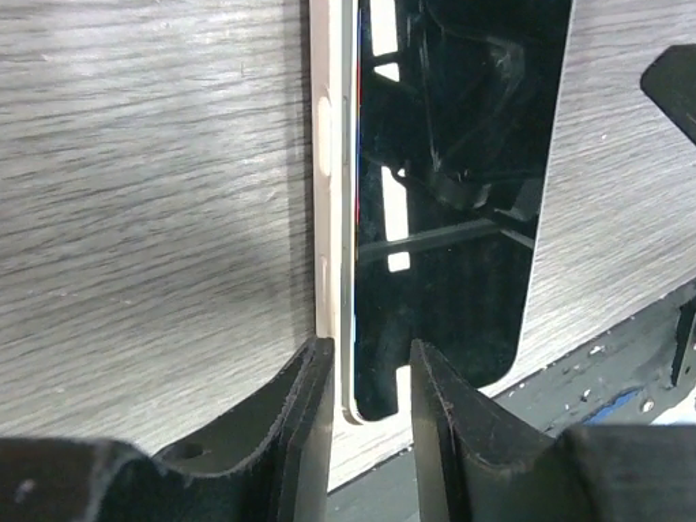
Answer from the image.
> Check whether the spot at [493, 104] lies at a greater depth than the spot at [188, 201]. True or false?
true
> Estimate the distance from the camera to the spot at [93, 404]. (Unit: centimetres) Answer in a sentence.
The spot at [93, 404] has a depth from the camera of 13.6 cm.
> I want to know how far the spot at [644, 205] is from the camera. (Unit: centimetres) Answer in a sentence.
The camera sees the spot at [644, 205] at a depth of 25.3 cm.
